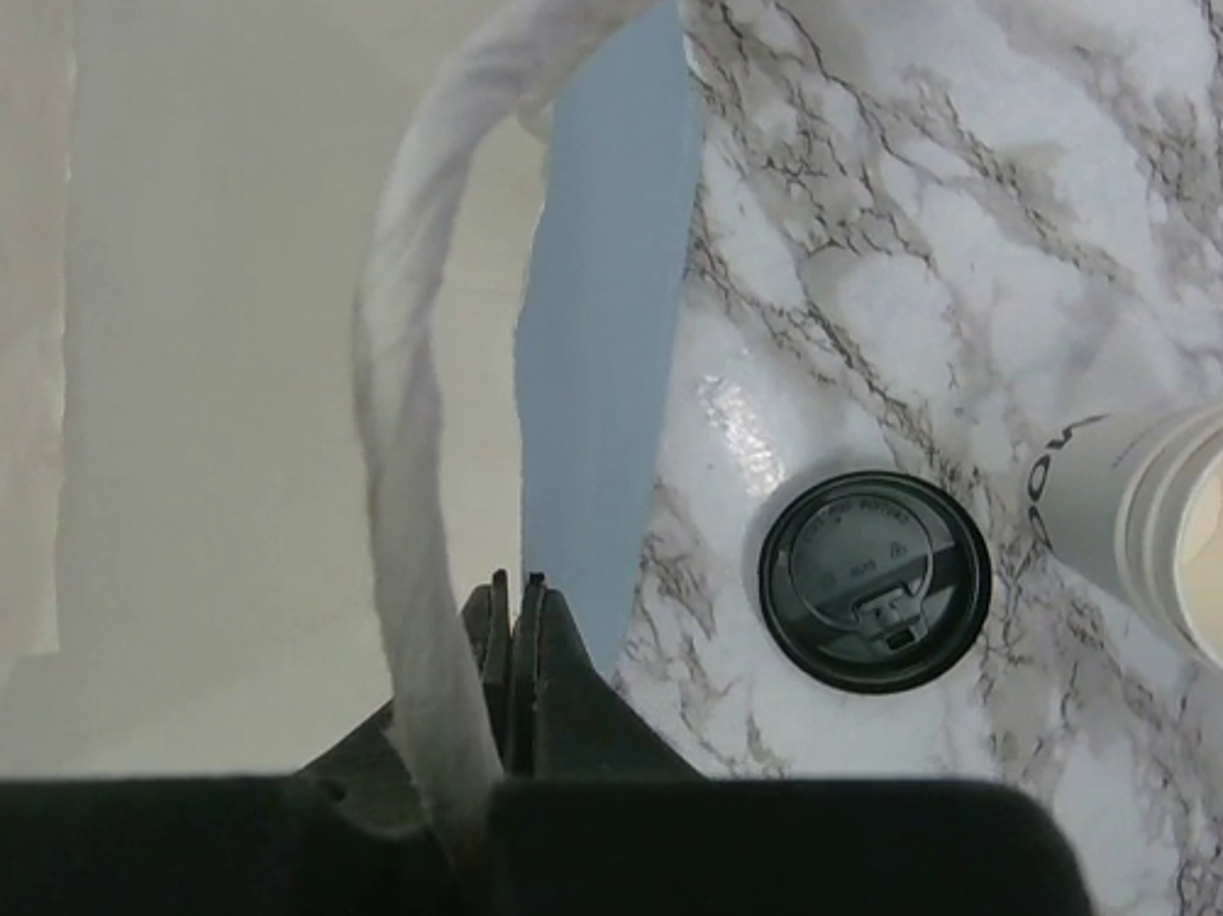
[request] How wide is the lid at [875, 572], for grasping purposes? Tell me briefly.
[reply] About 9.3 centimetres, judging by the image.
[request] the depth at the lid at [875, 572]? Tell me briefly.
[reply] Its depth is about 40.4 centimetres.
